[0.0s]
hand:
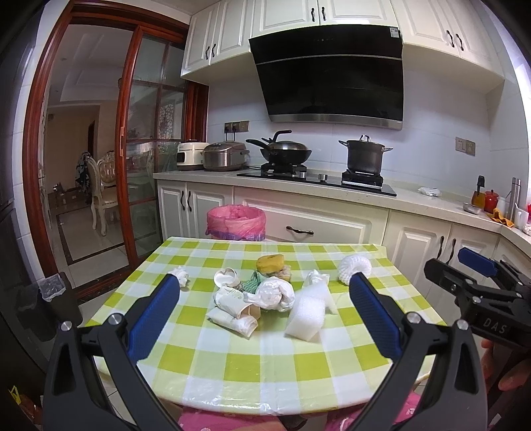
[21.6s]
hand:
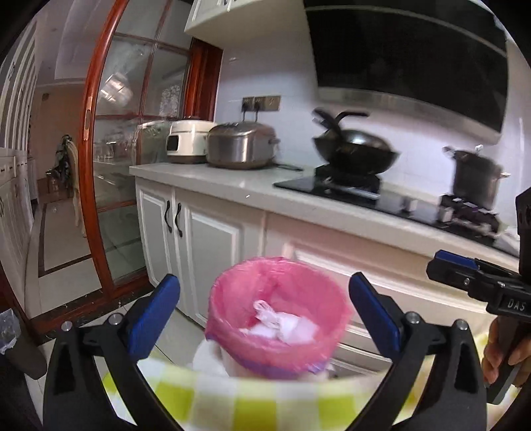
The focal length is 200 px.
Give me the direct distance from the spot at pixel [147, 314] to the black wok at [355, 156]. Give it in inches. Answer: Approx. 23 in
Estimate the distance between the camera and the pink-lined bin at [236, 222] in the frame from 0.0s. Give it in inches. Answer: Approx. 30 in
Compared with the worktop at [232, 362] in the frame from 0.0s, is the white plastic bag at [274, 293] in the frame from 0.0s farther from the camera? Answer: Yes
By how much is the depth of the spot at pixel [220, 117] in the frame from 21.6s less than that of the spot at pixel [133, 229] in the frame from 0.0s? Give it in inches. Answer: 10 in
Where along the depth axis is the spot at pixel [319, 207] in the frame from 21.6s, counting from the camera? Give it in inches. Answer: Approx. 16 in
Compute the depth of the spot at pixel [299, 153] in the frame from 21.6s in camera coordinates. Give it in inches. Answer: Approx. 40 in
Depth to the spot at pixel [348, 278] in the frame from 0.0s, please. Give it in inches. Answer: Approx. 19 in
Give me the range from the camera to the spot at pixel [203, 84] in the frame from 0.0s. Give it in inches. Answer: Approx. 62 in
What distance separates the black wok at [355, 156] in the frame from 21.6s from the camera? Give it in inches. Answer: Approx. 20 in
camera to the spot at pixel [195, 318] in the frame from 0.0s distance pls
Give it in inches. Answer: Approx. 14 in
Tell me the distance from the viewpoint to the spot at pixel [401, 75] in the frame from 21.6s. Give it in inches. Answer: Approx. 20 in
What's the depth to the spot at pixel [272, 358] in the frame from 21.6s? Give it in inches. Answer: Approx. 9 in
